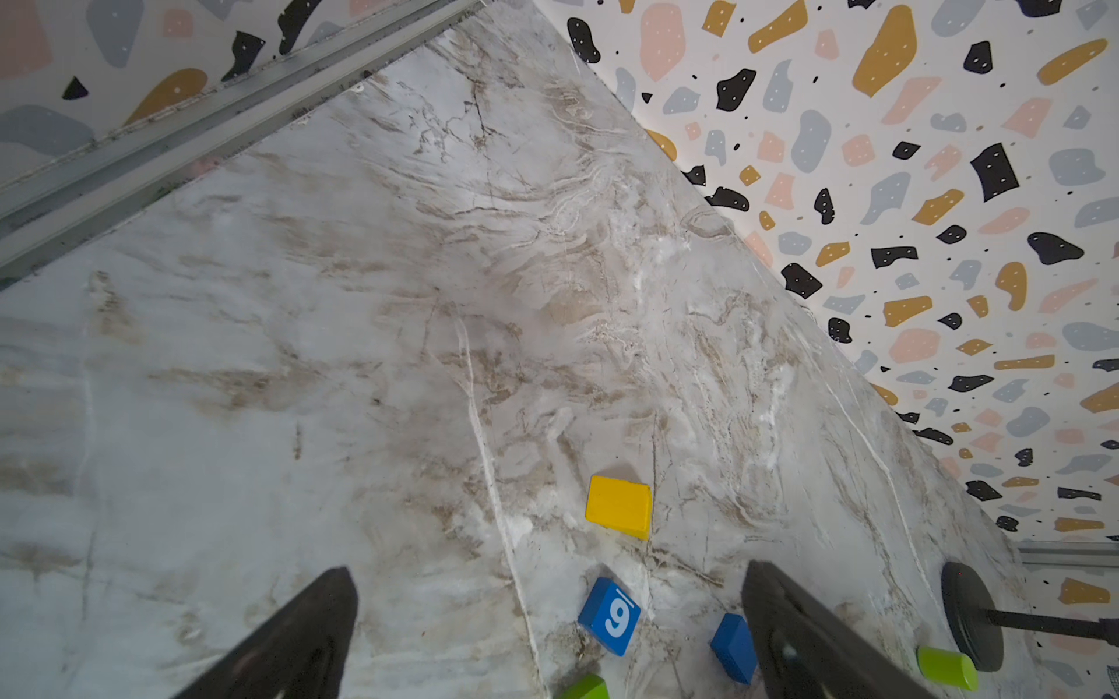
the larger yellow block end-to-end length: 0.044 metres
the green cylinder located at [946, 666] vs the larger yellow block farther: the green cylinder
